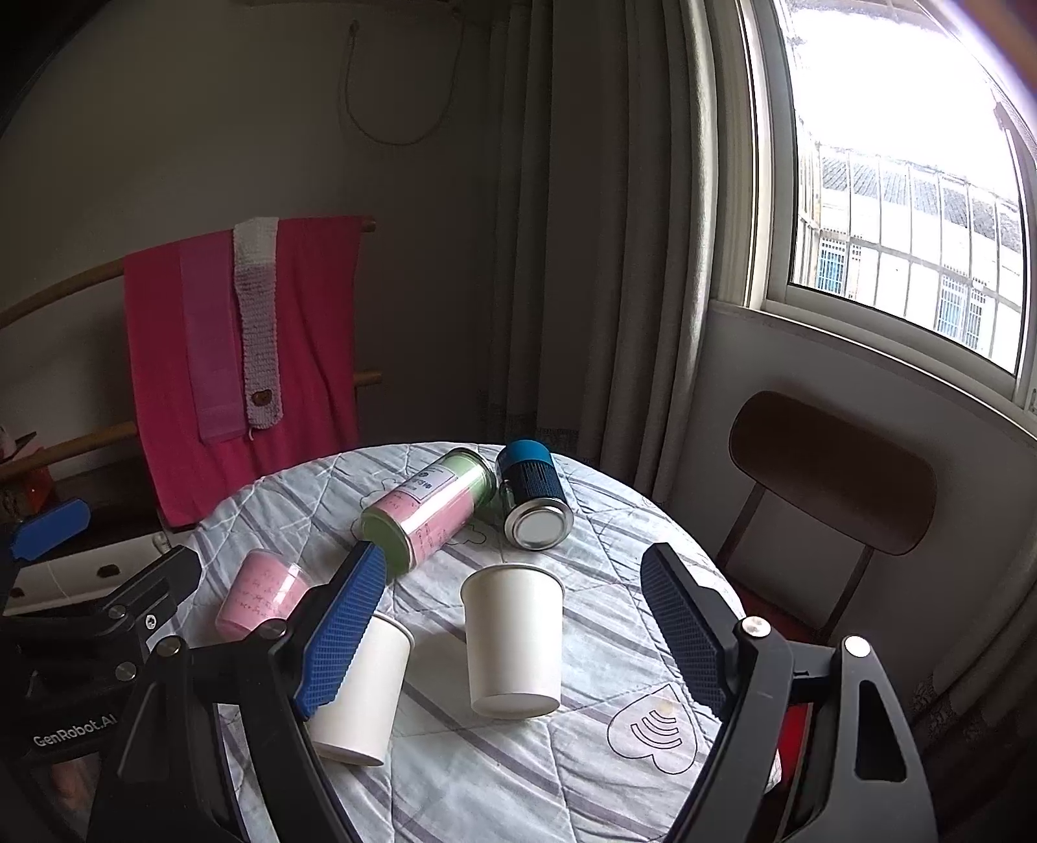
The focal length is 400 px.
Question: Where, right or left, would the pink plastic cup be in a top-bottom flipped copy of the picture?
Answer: left

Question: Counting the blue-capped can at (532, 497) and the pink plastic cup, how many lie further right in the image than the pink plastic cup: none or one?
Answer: one

